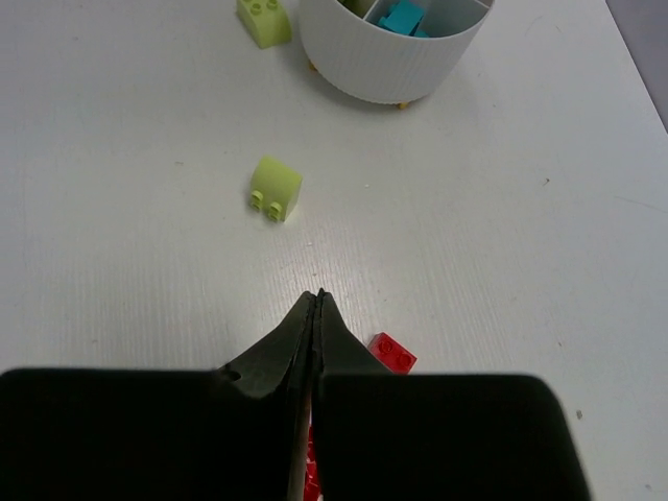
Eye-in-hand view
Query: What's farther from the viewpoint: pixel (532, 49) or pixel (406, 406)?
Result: Pixel (532, 49)
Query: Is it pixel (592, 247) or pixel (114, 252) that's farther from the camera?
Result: Pixel (592, 247)
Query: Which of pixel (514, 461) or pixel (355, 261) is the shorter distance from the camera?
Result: Pixel (514, 461)
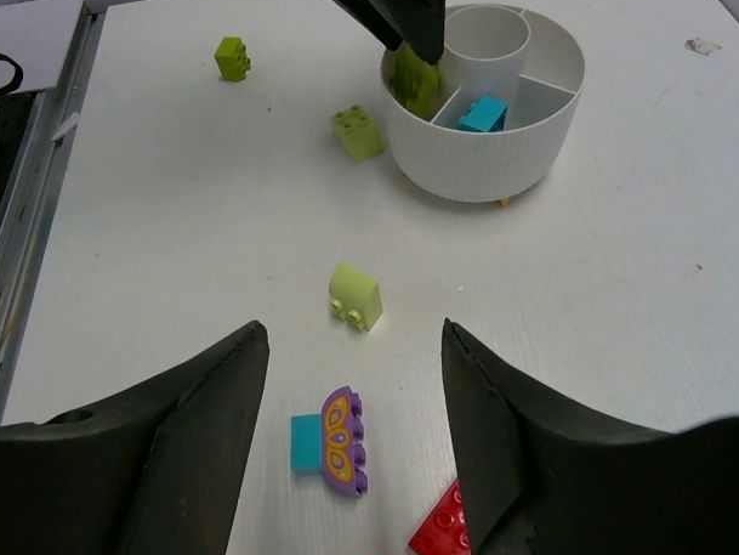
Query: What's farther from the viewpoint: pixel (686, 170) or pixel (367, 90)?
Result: Pixel (367, 90)
